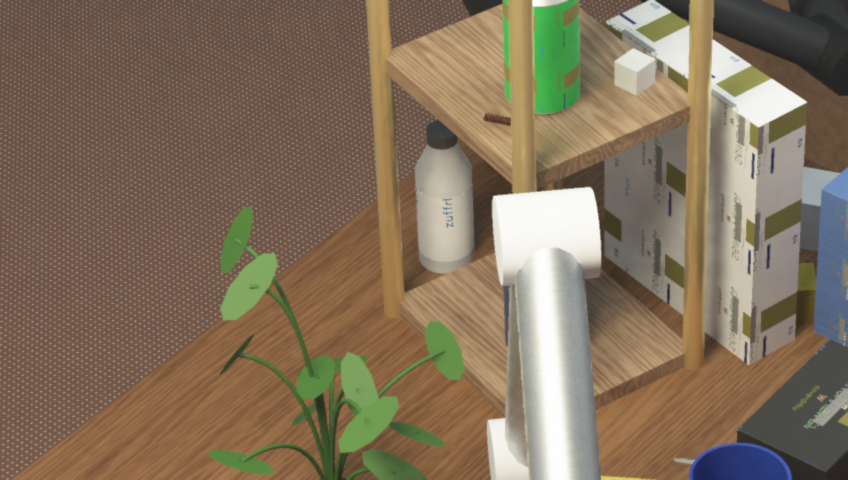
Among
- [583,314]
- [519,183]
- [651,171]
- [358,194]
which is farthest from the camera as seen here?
[358,194]

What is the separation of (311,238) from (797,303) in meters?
1.571

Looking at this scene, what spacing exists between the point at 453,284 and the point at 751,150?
37.0 cm

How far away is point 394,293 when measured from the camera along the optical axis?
9.569ft

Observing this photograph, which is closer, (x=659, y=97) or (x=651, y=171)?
(x=659, y=97)

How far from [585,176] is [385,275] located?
29.3cm

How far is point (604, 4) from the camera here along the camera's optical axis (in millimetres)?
4806

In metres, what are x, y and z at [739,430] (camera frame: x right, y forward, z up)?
(0.278, 2.708, -0.168)

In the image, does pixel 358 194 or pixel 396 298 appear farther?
pixel 358 194

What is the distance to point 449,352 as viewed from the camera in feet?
8.435

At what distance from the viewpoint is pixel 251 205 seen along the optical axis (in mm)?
4443

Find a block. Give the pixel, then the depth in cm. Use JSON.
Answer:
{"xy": [634, 72], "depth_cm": 267.7}

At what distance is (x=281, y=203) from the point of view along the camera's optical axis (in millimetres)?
4444

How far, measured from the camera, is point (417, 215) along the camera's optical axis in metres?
2.967

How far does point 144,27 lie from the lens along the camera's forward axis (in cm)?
480.3

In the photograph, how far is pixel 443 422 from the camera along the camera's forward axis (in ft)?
9.248

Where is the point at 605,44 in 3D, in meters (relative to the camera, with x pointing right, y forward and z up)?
(0.163, 2.752, 0.175)

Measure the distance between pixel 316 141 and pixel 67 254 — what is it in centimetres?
42.8
